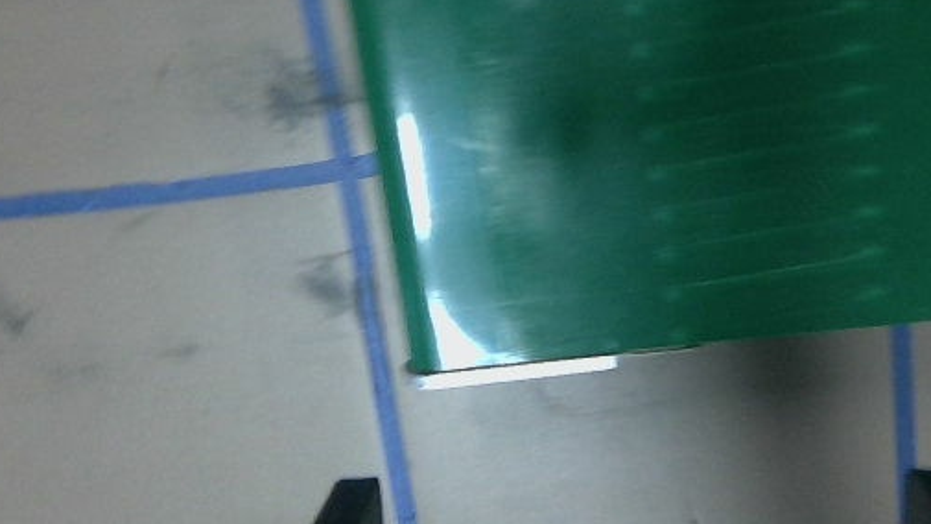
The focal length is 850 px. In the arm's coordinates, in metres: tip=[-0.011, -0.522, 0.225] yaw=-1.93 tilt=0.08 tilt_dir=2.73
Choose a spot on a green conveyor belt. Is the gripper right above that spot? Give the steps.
Green conveyor belt: at (819, 124)
Going straight down, the gripper lands at: (604, 262)
Error right in the picture ~ 0.078 m
Error up in the picture ~ 0.051 m
Picture right, in the arm's axes = (cos(yaw), sin(yaw)) = (cos(-1.93), sin(-1.93)) = (-0.352, -0.936)
Picture up, in the arm's axes = (-sin(yaw), cos(yaw)) = (0.936, -0.352)
Move = error right * picture right + error up * picture up = 0.078 * (-0.352, -0.936) + 0.051 * (0.936, -0.352) = (0.020, -0.091) m
New position = tip + move = (-0.011, -0.522) + (0.020, -0.091) = (0.009, -0.613) m
Distance to move = sqrt(0.020**2 + (-0.091)**2) = 0.093 m
Lined up (within 0.02 m)? 0.093 >= 0.02, so no
